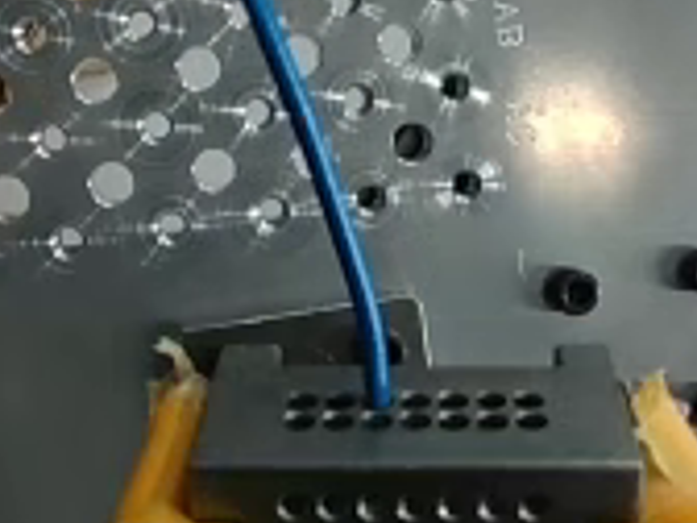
The connector located at (425, 433) has a depth from the camera of 12.2 centimeters.
Pixel (416, 296) has a depth from the camera of 25.5 centimeters.
Pixel (209, 280) has a depth from the camera of 24.9 centimeters.
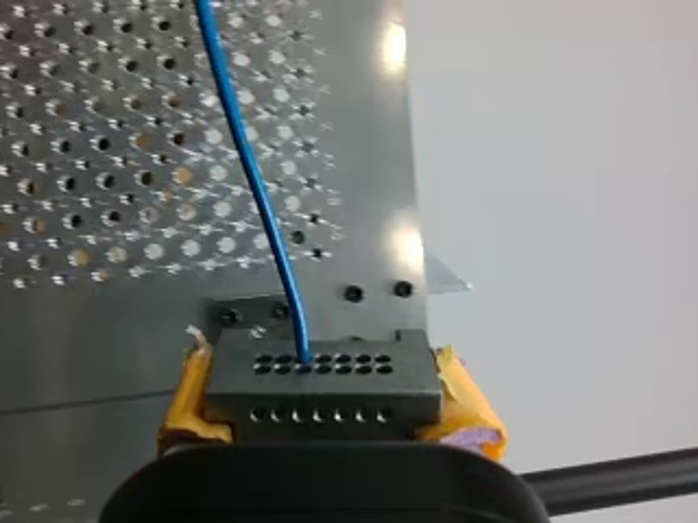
Pixel (391, 273) has a depth from the camera of 38.2 centimeters.
Pixel (489, 86) has a depth from the camera of 42.0 centimeters.
Pixel (387, 160) has a depth from the camera of 37.8 centimeters.
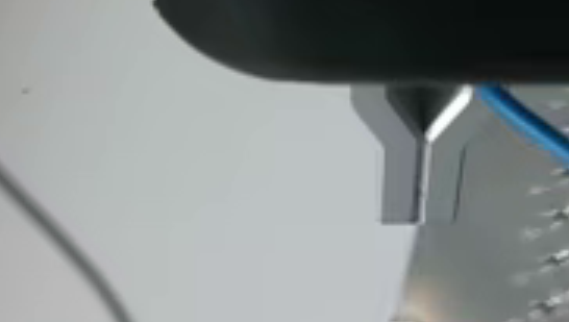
Pixel (57, 135) has a depth from the camera of 53.4 centimeters.
Pixel (242, 182) has a depth from the camera of 48.0 centimeters.
Pixel (135, 264) has a depth from the camera of 48.2 centimeters.
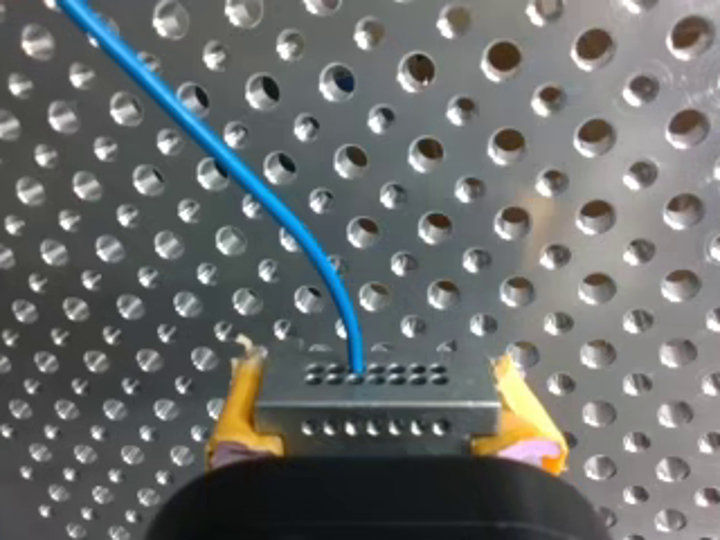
Pixel (709, 383) has a depth from the camera of 18.4 centimeters.
The perforated metal table located at (628, 226) has a depth from the camera of 16.9 centimeters.
Pixel (138, 433) has a depth from the camera of 24.1 centimeters.
